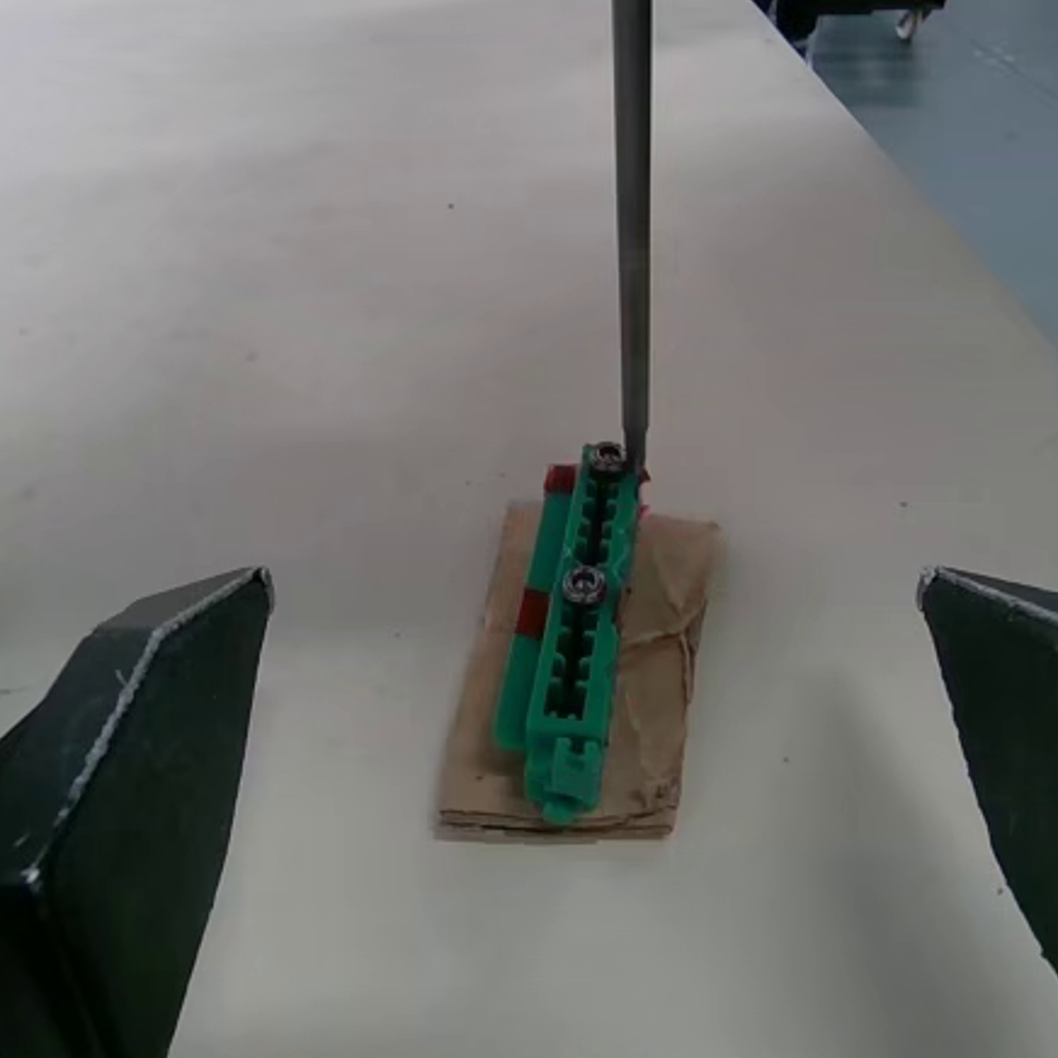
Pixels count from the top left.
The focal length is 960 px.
- the small green-topped rectangular block at pixel (559, 678) longest dimension: 4.7cm.
- depth to the small green-topped rectangular block at pixel (559, 678): 11.0cm.
